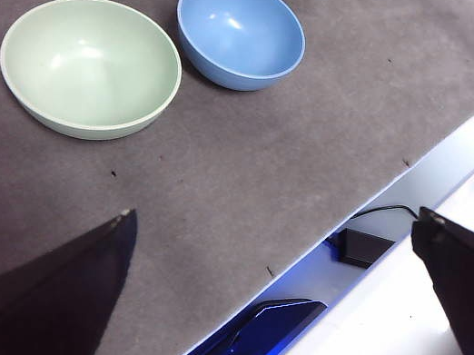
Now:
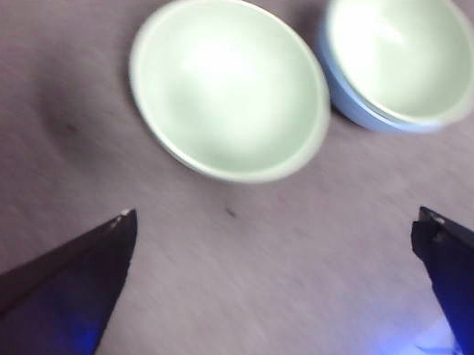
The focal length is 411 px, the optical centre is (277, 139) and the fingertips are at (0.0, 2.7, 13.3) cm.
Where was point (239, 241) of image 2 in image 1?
[122, 194]
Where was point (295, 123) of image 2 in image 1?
[161, 88]
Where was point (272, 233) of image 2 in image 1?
[154, 185]
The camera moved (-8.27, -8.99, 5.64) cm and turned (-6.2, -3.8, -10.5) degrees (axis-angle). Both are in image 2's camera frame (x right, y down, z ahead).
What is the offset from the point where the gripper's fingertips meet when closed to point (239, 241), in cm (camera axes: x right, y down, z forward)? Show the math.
Same point in image 1: (122, 194)
Lens distortion: small
With the camera's turn undone = (122, 194) rotated by (6.2, 3.8, 10.5) degrees = (150, 123)
Shift in y = 123 - 241 = -118 px
Pixels from centre = 123 - 139 = -16 px
Depth = (focal length * move down - pixels from centre * move ahead) / shift = (411 * (-8.99) - (-16) * 5.64) / (-118) = (-3694.89 - (-90.24)) / (-118) = -3604.65 / (-118) = 30.5 cm
Right of the camera = (x - centre x) * depth / focal length = (239 - 277) * 30.5 / 411 = -2.8 cm
Down from the camera = (y - centre y) * depth / focal length = (241 - 139) * 30.5 / 411 = 7.6 cm
From the fingertips = (right, down, depth) - fingertips = (-2.8, 7.6, 30.5) - (0.0, 2.7, 13.3) = (-2.8, 4.9, 17.2) cm
Would the fingertips close on that exact spot? no
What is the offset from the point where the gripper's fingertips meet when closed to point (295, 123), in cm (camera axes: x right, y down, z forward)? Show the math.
Same point in image 1: (161, 88)
Lens distortion: small
With the camera's turn undone = (161, 88) rotated by (6.2, 3.8, 10.5) degrees = (203, 25)
Shift in y = 25 - 123 = -98 px
Pixels from centre = 25 - 139 = -114 px
Depth = (focal length * move down - pixels from centre * move ahead) / shift = (411 * (-8.99) - (-114) * 5.64) / (-98) = (-3694.89 - (-642.96)) / (-98) = -3051.93 / (-98) = 31.1 cm
Right of the camera = (x - centre x) * depth / focal length = (295 - 277) * 31.1 / 411 = 1.4 cm
Down from the camera = (y - centre y) * depth / focal length = (123 - 139) * 31.1 / 411 = -1.2 cm
From the fingertips = (right, down, depth) - fingertips = (1.4, -1.2, 31.1) - (0.0, 2.7, 13.3) = (1.4, -3.9, 17.8) cm
Would the fingertips close on that exact spot? no
